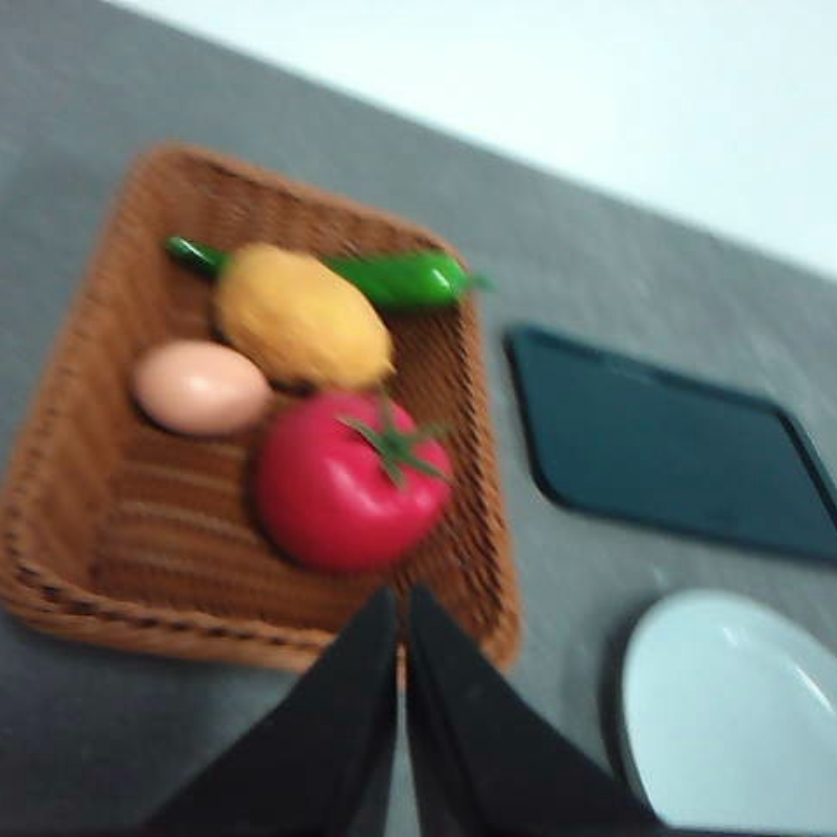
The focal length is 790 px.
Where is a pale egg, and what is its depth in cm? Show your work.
Pixel: (199, 386)
Edges: (131, 387), (271, 387)
Span in pixels = 271 - 131 = 140 px
Real span ~ 6.1 cm
Depth = focal length * real span / span in pixels = 790 * 6.1 / 140 = 34.4 cm
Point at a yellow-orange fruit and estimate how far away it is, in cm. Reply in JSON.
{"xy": [304, 318], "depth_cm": 37.7}
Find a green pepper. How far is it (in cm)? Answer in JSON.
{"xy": [398, 278], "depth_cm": 43.3}
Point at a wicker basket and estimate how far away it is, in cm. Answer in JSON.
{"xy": [60, 490], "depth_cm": 29.0}
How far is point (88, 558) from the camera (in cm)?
30.9
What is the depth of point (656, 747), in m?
0.378
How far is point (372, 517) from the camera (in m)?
0.307
